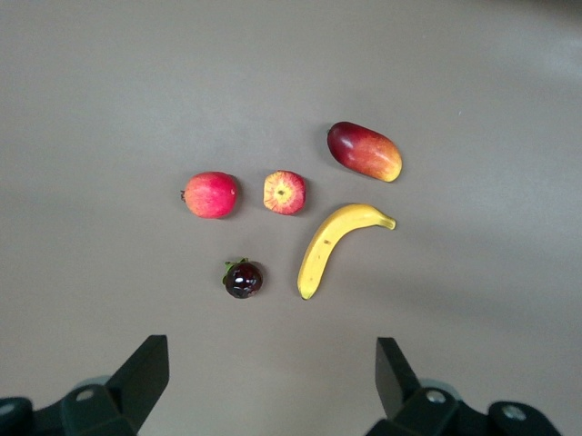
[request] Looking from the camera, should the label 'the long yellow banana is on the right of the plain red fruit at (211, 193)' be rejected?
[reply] no
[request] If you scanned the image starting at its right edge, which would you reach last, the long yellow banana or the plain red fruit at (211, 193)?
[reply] the plain red fruit
